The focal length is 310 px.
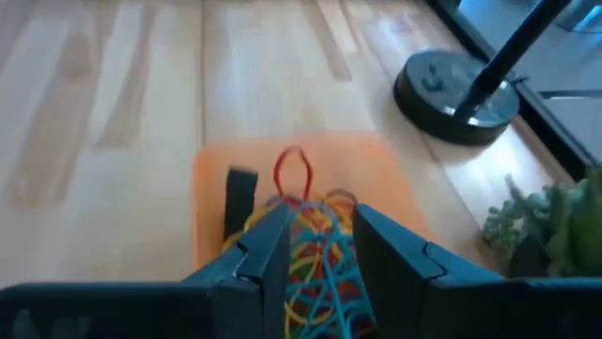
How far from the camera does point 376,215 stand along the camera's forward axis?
0.314 feet

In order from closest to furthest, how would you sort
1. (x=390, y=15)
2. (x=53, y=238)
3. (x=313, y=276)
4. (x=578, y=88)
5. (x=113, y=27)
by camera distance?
(x=313, y=276) < (x=53, y=238) < (x=113, y=27) < (x=390, y=15) < (x=578, y=88)

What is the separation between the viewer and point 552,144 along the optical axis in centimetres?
32.1

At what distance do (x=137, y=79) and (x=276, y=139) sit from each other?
0.511 ft

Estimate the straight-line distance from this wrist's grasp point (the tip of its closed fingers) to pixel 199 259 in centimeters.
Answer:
13.5

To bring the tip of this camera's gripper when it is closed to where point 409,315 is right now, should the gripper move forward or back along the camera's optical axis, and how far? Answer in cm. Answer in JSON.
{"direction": "back", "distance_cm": 4.2}

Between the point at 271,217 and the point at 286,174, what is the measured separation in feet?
0.545

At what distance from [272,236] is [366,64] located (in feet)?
1.115

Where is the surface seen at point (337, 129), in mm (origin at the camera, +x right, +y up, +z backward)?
(37, 37, -300)

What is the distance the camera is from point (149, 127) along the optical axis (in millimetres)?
271

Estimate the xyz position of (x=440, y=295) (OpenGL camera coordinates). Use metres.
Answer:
(0.026, -0.024, -0.056)

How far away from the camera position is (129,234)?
213 millimetres

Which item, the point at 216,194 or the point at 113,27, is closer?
the point at 216,194

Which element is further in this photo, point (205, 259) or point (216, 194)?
point (216, 194)

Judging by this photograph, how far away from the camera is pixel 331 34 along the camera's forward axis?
1.320ft

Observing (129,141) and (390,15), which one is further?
(390,15)

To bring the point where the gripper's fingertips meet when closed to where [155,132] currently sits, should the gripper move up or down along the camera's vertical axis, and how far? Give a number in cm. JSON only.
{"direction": "up", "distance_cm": 5.0}

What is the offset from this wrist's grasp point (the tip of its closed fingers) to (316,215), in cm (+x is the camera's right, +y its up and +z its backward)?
(0.1, -1.3, -9.5)

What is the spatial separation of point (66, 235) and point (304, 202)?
164 millimetres

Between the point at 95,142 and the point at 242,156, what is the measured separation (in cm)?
12.2

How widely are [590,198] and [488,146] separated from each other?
175mm

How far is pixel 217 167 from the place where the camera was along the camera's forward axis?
25.6cm

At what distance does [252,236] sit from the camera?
0.076m

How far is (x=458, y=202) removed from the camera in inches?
10.53

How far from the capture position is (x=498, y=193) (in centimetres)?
28.0

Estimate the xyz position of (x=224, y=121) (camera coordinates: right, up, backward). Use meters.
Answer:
(-0.070, 0.044, -0.287)

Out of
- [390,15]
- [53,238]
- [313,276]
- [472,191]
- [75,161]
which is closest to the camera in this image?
[313,276]
